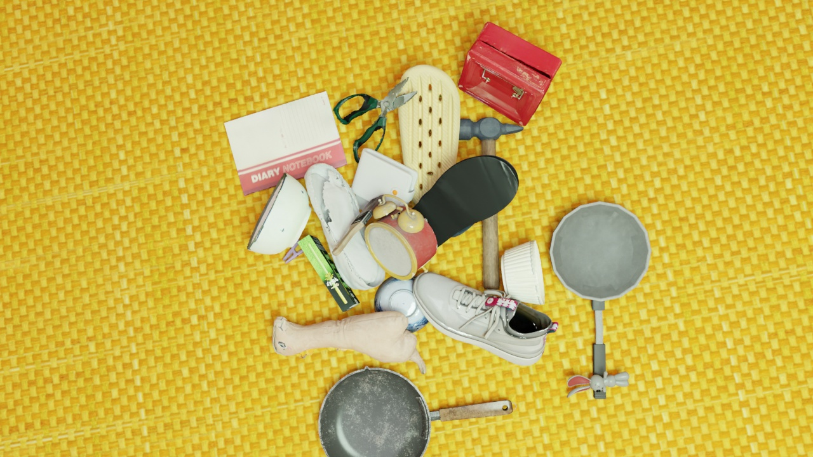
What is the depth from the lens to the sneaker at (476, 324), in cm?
101.2
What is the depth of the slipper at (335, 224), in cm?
106.3
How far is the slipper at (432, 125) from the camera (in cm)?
108.1
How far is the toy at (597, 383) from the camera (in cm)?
103.1
